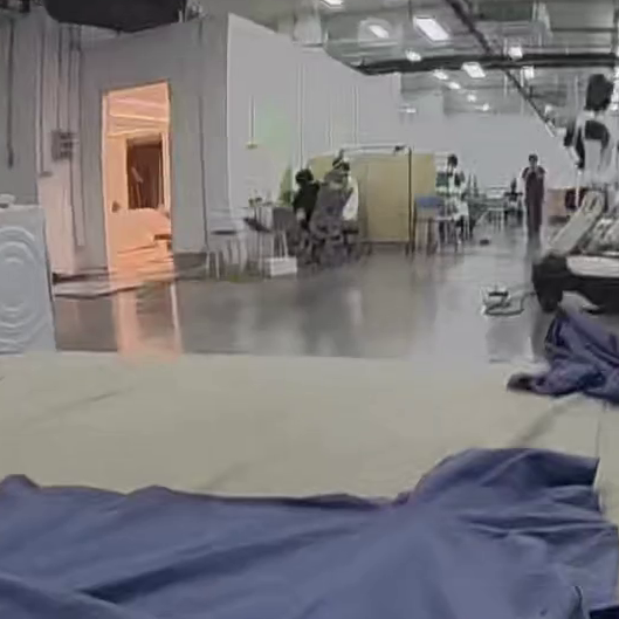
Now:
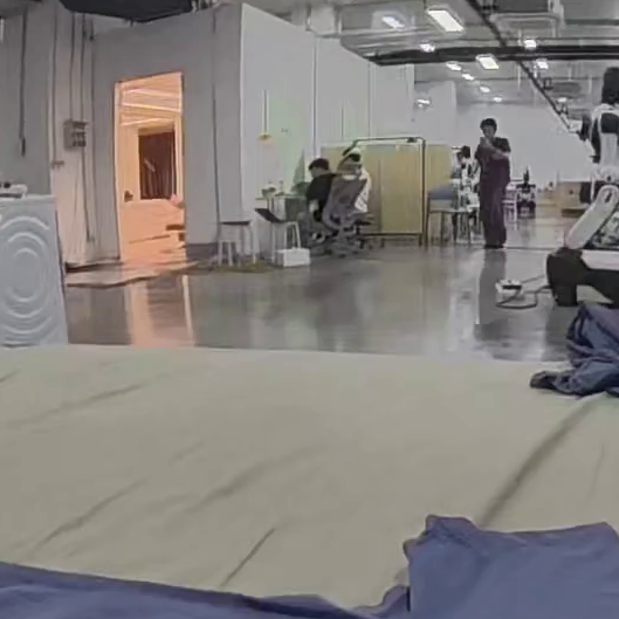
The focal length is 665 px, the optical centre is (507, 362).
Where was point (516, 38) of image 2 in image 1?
[502, 46]
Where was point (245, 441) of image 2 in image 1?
[224, 443]
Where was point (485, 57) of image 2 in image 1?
[471, 66]
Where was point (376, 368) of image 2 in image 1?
[356, 371]
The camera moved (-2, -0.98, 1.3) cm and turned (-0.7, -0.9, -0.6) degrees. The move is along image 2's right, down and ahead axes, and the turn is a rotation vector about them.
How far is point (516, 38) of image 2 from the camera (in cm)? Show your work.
In image 1: (502, 46)
Lens distortion: too large to triangulate
Depth ≈ 724.6 cm
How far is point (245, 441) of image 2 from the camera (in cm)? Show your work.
In image 1: (224, 443)
Lens distortion: too large to triangulate
Depth ≈ 76.5 cm
